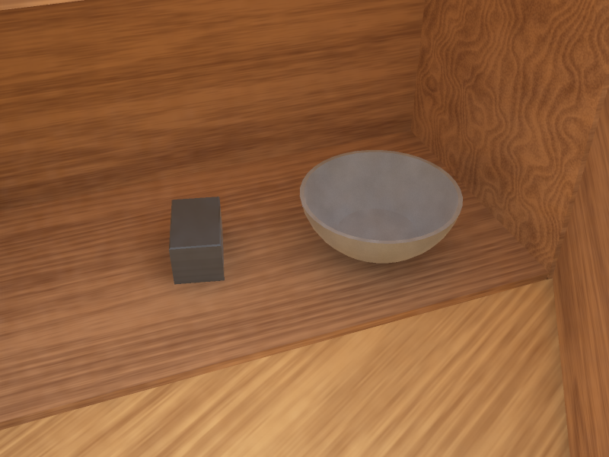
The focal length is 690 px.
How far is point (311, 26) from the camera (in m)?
0.533
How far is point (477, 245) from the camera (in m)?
0.499
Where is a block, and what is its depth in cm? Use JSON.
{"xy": [196, 241], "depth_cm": 45.2}
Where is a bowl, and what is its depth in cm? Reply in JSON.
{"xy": [380, 204], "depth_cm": 52.7}
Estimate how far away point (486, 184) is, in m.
0.527
